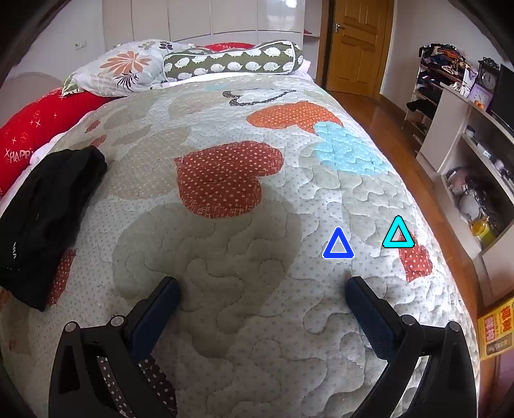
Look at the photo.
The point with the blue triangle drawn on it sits 5 in from the camera.
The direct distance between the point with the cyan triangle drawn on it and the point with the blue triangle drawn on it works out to 2 in.
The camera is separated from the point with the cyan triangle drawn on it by 5 in.
